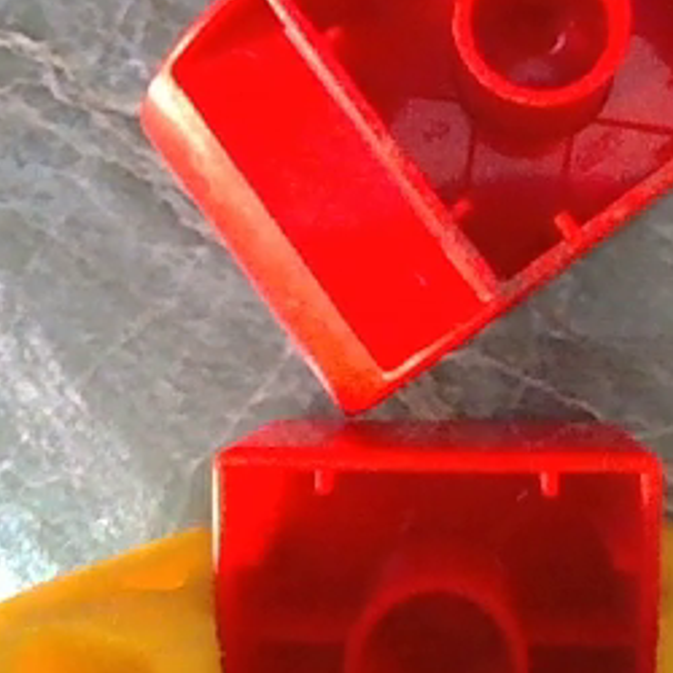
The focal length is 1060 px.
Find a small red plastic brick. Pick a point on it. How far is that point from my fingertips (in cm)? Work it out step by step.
Where the fingertips would meet: at (456, 580), depth ≈ 9.3 cm
Small red plastic brick: at (440, 612), depth ≈ 6.7 cm
Forward = object depth - fingertip depth = 6.7 - 9.3 = -2.6 cm
Right of the fingertips ≈ -0.1 cm
Down from the fingertips ≈ -0.8 cm
Total distance = √(forward² + right² + down²) = √((-2.6)² + (-0.1)² + (-0.8)²) = 2.7 cm
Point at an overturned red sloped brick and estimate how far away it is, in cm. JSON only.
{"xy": [526, 57], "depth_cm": 9.0}
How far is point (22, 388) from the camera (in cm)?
9.8
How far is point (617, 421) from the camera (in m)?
0.097
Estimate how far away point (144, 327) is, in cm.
9.9
